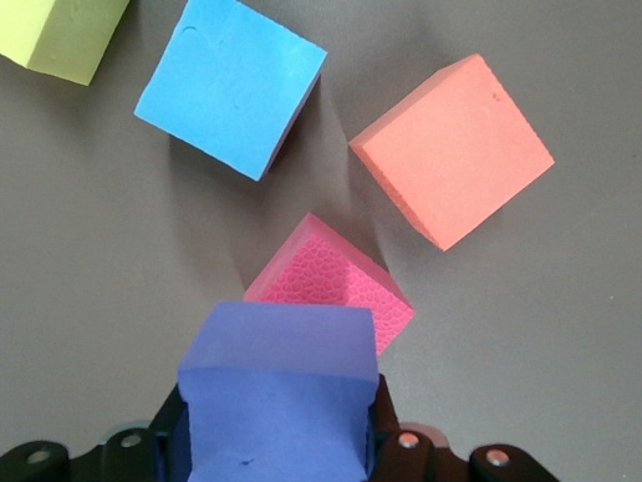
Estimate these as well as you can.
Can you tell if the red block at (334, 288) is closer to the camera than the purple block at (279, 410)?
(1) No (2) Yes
(1)
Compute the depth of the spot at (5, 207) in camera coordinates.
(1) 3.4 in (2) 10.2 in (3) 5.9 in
(2)
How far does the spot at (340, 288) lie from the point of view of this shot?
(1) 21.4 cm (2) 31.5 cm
(1)
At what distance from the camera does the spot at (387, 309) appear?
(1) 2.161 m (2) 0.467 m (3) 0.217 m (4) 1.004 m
(3)
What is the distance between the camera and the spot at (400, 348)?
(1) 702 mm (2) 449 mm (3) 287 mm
(3)
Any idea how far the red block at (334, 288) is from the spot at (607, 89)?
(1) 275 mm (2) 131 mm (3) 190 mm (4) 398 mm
(3)
